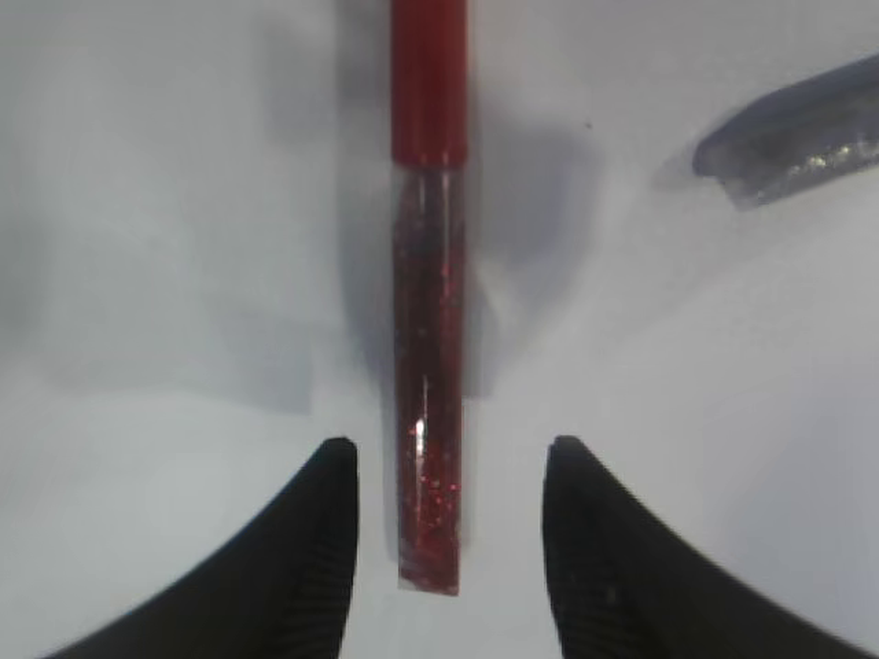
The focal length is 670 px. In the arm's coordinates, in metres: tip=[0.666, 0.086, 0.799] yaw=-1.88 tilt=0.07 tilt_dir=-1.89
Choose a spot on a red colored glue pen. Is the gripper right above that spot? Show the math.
Red colored glue pen: at (429, 30)
Where the gripper would land: (445, 428)
Offset right in the picture: about -0.004 m
Offset up in the picture: about 0.074 m
Picture right, in the arm's axes = (cos(yaw), sin(yaw)) = (cos(-1.88), sin(-1.88)) = (-0.304, -0.953)
Picture up, in the arm's axes = (-sin(yaw), cos(yaw)) = (0.953, -0.304)
Move = offset right * picture right + offset up * picture up = -0.004 * (-0.304, -0.953) + 0.074 * (0.953, -0.304) = (0.072, -0.019) m
Target = tip + move = (0.666, 0.086) + (0.072, -0.019) = (0.738, 0.067) m
Distance to move = sqrt(0.072^2 + (-0.019)^2) = 0.074 m
Lined up (within 0.02 m)? 0.074 >= 0.02, so no
